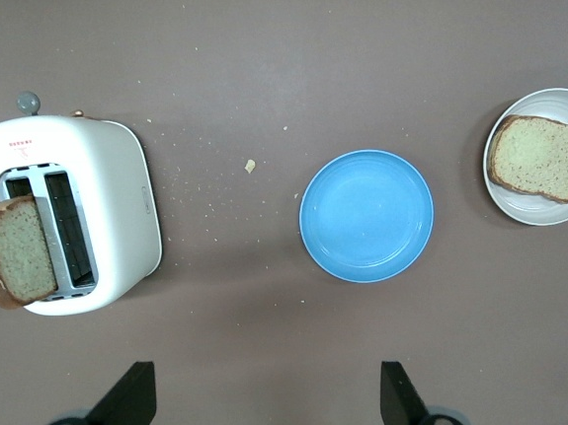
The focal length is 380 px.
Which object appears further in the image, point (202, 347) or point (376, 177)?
point (202, 347)

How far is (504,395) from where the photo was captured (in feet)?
2.06

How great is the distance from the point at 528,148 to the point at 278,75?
1.234ft

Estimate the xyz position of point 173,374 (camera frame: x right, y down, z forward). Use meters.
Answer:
(-0.181, 0.265, 0.619)

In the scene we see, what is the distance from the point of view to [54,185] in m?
0.42

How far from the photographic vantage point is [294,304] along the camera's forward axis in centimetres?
60.2

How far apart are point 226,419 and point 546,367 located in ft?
1.79

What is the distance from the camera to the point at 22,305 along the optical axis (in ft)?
1.25

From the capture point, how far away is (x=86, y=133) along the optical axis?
42.0 centimetres

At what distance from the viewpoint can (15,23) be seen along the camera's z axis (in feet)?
1.76

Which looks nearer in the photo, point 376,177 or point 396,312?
point 376,177

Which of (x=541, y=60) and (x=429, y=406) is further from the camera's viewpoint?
(x=429, y=406)

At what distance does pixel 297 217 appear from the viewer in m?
0.58

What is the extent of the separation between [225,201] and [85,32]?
301mm

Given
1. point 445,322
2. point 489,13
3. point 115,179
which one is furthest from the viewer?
point 445,322

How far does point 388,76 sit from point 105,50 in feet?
1.31

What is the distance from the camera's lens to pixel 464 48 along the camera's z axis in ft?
1.79

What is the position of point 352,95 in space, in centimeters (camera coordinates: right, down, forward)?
(9.8, -16.9, 55.4)

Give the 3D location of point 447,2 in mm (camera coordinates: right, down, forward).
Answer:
(230, -294, 535)

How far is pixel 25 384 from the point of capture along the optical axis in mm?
618

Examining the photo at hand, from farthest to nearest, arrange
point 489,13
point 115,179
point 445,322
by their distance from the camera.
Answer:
point 445,322
point 489,13
point 115,179

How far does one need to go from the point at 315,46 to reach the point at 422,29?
15.3 cm

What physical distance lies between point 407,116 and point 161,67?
0.36 meters
